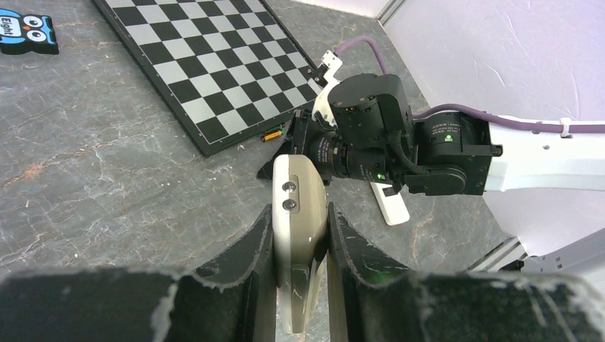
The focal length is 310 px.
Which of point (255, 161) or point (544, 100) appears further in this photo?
point (544, 100)

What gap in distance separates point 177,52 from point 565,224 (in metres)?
0.853

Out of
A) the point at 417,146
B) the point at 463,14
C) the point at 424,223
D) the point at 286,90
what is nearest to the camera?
the point at 417,146

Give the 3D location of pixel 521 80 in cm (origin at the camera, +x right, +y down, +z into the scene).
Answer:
(48.9, -21.0, 69.8)

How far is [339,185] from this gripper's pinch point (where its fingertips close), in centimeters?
39.2

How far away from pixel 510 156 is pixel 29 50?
21.62 inches

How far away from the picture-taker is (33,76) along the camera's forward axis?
0.367 metres

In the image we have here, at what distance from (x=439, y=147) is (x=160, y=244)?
321mm

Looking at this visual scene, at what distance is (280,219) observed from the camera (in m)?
0.110

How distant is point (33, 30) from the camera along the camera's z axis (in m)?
0.373

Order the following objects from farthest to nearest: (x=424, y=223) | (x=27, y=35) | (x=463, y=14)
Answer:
(x=463, y=14) > (x=424, y=223) > (x=27, y=35)

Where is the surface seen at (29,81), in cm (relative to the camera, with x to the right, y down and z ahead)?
(-33.0, -10.7, 36.2)

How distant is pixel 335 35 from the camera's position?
753 millimetres

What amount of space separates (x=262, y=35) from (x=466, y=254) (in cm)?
59.9

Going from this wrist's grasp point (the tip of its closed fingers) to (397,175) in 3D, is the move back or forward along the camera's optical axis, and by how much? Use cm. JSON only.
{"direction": "forward", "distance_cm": 17.7}

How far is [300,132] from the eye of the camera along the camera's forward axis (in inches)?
14.94

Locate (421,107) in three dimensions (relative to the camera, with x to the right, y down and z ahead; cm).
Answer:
(30.1, -17.1, 81.2)

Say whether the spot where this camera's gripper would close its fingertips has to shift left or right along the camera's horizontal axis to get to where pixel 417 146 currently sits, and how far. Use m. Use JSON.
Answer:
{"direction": "right", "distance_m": 0.116}

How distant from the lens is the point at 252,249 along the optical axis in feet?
0.310

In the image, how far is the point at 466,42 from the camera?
2.549 feet

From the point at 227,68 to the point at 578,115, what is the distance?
70.4 centimetres

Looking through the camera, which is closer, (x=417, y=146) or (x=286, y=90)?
(x=417, y=146)

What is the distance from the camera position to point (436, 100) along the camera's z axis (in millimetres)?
851

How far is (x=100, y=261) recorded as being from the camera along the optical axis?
1.051 feet

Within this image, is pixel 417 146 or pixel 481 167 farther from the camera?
pixel 417 146

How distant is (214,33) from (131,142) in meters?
0.244

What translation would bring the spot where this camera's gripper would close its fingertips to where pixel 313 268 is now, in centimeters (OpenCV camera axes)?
(0.4, 1.7, -3.5)
